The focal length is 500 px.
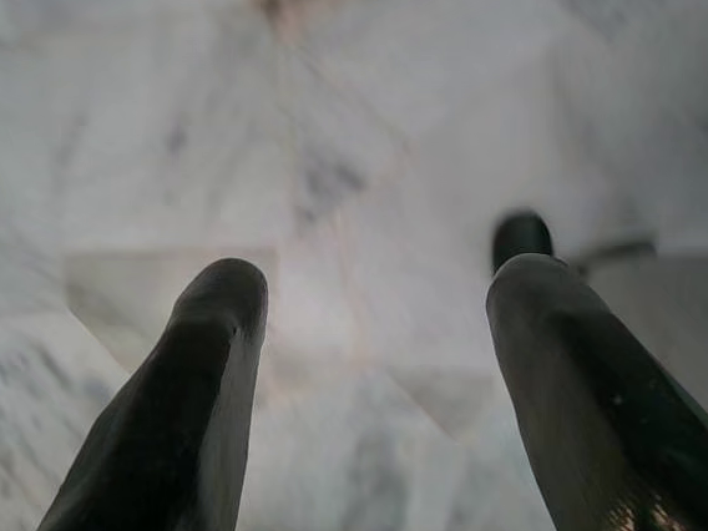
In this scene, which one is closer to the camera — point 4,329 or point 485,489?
point 485,489

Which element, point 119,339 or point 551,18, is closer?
point 551,18

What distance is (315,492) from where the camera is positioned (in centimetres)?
69.0

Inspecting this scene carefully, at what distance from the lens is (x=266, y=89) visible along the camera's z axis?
0.634 m

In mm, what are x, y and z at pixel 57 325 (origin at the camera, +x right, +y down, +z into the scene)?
(-458, 94, 761)

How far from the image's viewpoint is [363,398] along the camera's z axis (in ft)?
2.167

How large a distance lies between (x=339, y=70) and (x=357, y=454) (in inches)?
19.57

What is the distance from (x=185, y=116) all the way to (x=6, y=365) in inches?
19.97

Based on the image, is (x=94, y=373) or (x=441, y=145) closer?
(x=441, y=145)

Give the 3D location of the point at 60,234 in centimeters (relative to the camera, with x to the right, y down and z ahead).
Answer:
(-45.5, -4.7, 76.2)

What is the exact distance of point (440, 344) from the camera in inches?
24.92

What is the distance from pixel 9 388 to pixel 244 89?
0.614m

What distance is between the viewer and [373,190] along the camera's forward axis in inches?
24.57

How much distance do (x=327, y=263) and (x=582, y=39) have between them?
39.3cm

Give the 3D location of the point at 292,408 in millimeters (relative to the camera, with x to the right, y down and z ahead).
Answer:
(-84, 195, 679)

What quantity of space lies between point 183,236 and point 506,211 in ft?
1.385

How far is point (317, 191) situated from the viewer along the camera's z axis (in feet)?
2.087

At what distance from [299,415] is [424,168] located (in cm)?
36.5

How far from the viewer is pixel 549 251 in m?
0.593

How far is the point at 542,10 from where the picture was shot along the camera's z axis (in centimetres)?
56.9

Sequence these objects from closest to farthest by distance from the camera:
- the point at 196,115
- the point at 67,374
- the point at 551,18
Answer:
the point at 551,18, the point at 196,115, the point at 67,374

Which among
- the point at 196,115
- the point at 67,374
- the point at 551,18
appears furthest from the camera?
the point at 67,374

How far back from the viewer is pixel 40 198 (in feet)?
2.556
